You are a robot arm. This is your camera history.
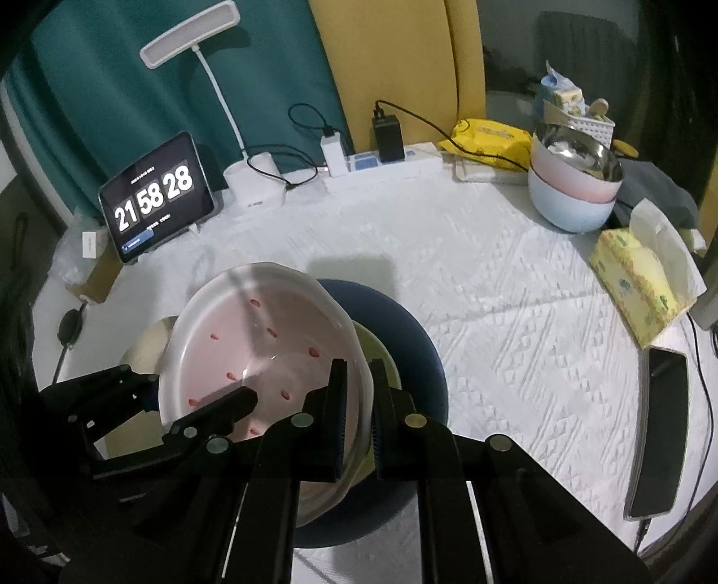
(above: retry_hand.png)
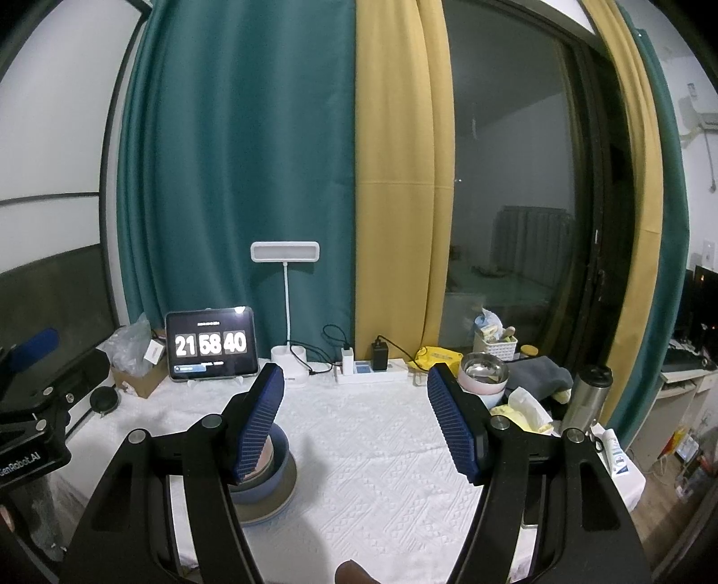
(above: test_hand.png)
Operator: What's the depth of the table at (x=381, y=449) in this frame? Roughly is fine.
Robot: Roughly 44 centimeters.
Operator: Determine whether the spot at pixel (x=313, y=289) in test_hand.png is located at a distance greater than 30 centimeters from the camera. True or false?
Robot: true
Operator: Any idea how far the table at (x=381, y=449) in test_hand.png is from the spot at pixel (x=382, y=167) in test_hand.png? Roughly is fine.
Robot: I get 56 centimeters.
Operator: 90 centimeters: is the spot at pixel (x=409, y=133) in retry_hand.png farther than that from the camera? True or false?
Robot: false
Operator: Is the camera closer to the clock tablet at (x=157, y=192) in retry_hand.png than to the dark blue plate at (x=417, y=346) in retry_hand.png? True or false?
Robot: false
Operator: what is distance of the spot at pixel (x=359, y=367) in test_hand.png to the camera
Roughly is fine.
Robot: Looks like 66 centimeters.
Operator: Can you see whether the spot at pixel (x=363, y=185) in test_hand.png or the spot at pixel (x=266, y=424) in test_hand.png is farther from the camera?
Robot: That would be the spot at pixel (x=363, y=185) in test_hand.png.
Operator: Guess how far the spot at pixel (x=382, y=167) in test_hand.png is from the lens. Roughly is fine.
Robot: The depth is 55 centimeters.
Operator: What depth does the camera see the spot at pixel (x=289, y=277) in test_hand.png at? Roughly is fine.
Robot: The camera is 62 centimeters from the spot at pixel (x=289, y=277) in test_hand.png.
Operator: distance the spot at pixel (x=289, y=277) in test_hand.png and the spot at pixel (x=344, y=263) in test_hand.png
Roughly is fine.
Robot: ~13 centimeters
